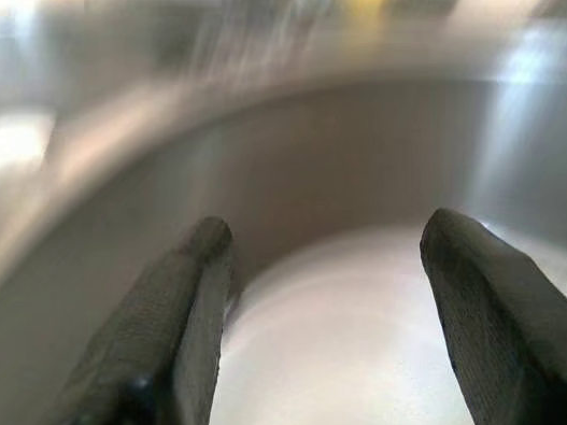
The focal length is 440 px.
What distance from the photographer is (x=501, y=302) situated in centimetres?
6.5

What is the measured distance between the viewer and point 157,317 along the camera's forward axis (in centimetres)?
6.4

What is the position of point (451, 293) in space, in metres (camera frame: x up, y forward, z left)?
(-0.015, 0.083, -0.032)

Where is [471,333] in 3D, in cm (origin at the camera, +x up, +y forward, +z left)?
(-2.1, 7.5, -3.3)

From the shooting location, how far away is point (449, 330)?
0.288 feet

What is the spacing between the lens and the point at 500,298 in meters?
0.065

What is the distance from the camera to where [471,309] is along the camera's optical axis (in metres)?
0.075

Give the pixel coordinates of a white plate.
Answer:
(345,377)

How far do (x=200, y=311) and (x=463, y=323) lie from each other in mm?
47

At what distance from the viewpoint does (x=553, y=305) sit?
2.48 inches

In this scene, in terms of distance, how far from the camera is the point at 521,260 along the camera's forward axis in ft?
0.241

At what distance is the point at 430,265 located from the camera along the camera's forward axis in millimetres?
94
